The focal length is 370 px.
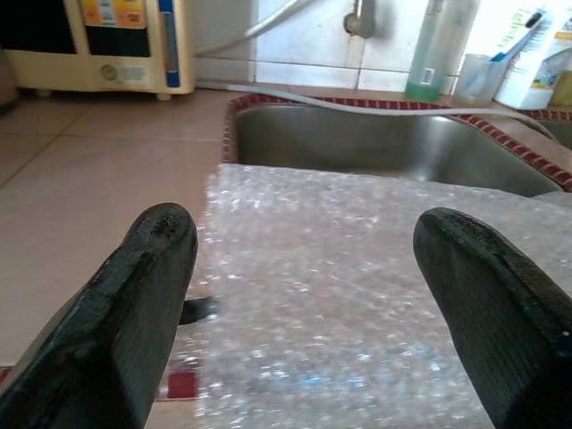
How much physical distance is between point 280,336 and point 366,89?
605 mm

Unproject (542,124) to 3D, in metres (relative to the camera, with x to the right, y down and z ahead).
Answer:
(0.457, -0.162, 0.648)

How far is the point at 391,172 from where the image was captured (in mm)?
681

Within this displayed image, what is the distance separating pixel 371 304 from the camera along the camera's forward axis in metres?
0.203

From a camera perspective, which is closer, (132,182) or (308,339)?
(308,339)

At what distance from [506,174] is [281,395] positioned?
50.4 centimetres

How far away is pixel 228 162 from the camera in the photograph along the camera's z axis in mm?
386

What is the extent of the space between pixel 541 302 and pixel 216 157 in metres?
0.361

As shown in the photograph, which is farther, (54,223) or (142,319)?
(54,223)

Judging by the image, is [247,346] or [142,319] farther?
[247,346]

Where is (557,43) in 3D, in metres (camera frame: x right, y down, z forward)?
(0.449, -0.286, 0.602)

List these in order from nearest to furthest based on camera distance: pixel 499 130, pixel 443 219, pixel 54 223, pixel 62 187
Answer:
pixel 443 219 < pixel 54 223 < pixel 62 187 < pixel 499 130

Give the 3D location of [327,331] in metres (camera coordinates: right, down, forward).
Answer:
(0.020, 0.061, 0.189)

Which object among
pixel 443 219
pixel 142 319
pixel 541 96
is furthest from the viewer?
pixel 541 96

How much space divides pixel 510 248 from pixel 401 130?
59.8 cm

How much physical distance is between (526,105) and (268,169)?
607mm

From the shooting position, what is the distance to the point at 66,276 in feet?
0.765

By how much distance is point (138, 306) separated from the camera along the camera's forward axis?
0.064 metres

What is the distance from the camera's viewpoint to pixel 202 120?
47.7 centimetres

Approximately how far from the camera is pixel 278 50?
62.7cm

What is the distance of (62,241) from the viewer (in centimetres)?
25.8

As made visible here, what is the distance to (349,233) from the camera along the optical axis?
258 mm

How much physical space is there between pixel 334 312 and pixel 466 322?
123 millimetres
